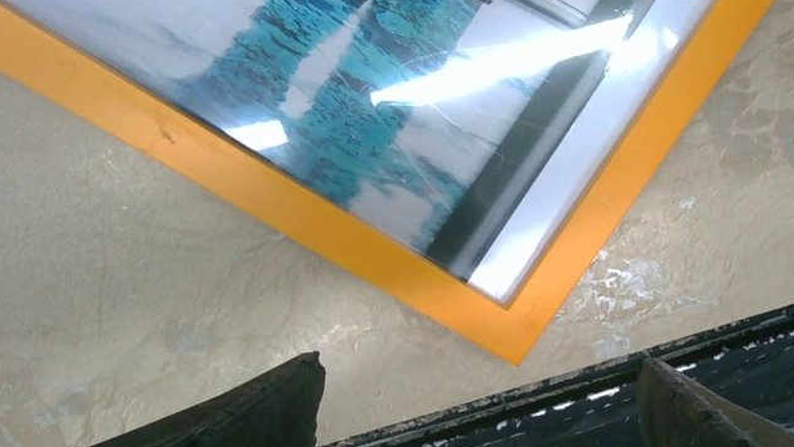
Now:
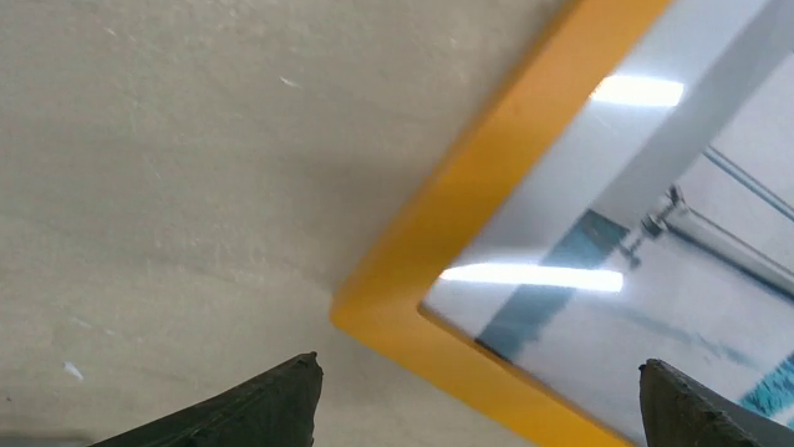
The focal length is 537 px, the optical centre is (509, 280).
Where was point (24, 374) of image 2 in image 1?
out of view
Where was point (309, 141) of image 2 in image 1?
out of view
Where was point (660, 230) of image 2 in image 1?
out of view
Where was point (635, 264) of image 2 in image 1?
out of view
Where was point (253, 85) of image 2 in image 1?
out of view
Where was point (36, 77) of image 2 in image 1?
out of view
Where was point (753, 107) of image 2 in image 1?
out of view
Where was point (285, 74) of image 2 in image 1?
out of view
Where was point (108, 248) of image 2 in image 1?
out of view
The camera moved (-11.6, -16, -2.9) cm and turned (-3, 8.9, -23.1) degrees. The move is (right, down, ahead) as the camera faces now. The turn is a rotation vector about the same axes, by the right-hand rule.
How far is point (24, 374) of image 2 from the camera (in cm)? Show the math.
In image 1: out of view, so can't triangulate
Depth ≈ 17.7 cm
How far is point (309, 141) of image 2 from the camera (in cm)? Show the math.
In image 1: out of view, so can't triangulate
Depth ≈ 16.5 cm
